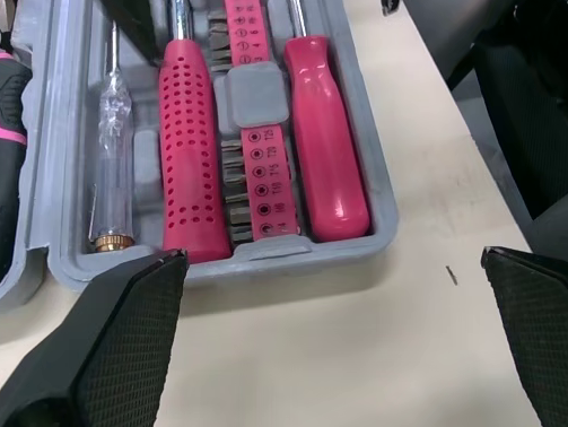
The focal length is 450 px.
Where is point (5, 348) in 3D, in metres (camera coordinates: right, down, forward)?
(-0.092, 0.045, 0.149)

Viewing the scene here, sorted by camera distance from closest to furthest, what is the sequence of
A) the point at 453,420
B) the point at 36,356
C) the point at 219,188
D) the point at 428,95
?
the point at 36,356, the point at 453,420, the point at 219,188, the point at 428,95

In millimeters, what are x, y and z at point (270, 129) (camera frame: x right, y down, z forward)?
(-5, -31, 166)

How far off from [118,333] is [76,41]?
0.536 ft

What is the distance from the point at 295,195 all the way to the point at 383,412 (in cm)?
7.9

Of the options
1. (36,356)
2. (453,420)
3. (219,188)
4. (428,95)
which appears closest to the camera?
(36,356)

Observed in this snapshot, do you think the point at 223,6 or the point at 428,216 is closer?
the point at 428,216

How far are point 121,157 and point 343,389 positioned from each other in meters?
0.113

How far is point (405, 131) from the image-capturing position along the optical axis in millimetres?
181

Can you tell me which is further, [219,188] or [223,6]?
[223,6]

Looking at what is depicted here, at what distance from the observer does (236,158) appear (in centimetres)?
16.2

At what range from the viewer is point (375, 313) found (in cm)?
14.7

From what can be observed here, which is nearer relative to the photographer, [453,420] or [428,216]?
[453,420]

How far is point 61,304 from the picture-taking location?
14.9cm

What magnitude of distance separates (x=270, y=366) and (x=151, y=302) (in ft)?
0.240

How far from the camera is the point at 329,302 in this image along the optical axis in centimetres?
15.0

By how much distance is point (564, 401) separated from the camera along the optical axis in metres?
0.071

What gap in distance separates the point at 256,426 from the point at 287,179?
0.267 feet

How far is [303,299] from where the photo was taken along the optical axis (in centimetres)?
15.1

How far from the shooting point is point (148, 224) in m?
0.158

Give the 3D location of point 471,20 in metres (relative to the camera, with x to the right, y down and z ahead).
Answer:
(0.161, -0.165, 0.374)

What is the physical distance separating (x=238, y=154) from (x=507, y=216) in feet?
0.338

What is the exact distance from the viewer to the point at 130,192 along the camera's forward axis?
6.37 inches
